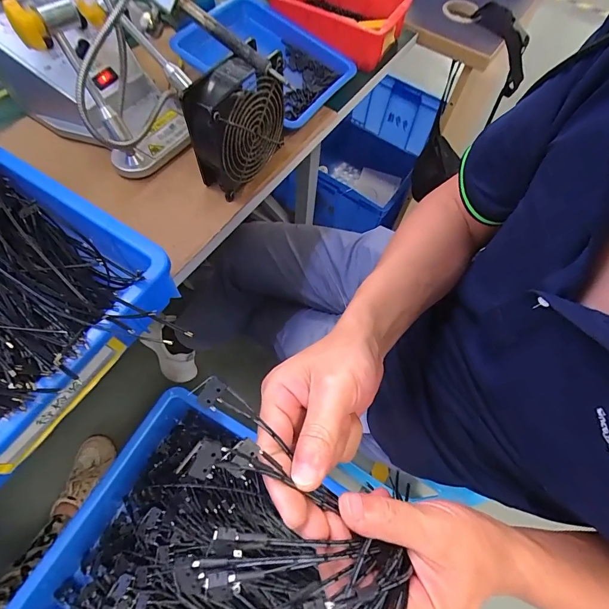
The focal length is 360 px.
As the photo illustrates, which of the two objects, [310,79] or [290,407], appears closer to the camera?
[290,407]

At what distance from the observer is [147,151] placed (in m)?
0.433

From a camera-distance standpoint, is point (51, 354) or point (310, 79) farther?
point (310, 79)

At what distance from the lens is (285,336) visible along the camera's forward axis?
0.614 m

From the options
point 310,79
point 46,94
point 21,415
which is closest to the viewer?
point 21,415

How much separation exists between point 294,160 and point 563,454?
0.413 m

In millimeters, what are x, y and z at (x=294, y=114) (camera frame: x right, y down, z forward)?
(-14, -266, 501)

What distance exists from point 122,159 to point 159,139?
54 millimetres

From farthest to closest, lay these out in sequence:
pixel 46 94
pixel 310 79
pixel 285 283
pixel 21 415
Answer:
1. pixel 285 283
2. pixel 310 79
3. pixel 46 94
4. pixel 21 415

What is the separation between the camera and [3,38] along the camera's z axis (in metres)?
0.375

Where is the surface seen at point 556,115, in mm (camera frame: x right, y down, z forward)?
(176, -132, 250)

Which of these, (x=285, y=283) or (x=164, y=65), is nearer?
(x=164, y=65)

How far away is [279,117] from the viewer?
1.354ft

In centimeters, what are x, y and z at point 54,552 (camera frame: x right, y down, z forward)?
(-27.4, 27.2, 39.1)

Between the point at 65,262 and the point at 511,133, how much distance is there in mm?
409

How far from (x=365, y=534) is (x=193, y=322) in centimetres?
69.1

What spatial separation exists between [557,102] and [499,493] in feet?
1.172

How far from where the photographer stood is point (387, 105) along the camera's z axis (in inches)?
46.59

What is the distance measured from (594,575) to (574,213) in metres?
0.248

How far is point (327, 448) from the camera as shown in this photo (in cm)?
21.5

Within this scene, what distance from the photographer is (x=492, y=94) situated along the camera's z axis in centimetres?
65.3

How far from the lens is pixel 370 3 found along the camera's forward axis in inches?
24.67

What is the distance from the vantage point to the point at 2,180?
13.83 inches
